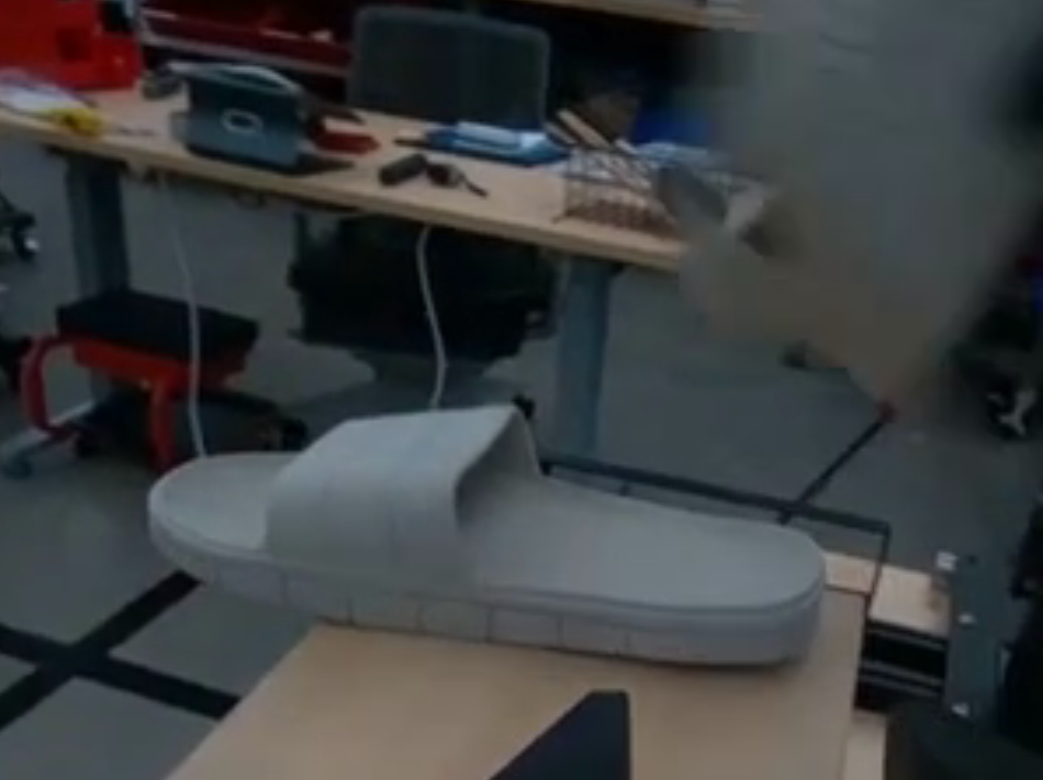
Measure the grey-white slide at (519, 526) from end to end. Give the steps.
Real size ≈ 25.8 cm
Endpoints: (157, 485), (821, 561)
Apparent size = √((821 - 157)² + (561 - 485)²) = 668 px
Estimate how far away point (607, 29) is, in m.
4.399
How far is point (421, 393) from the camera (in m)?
2.834
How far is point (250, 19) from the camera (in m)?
4.436
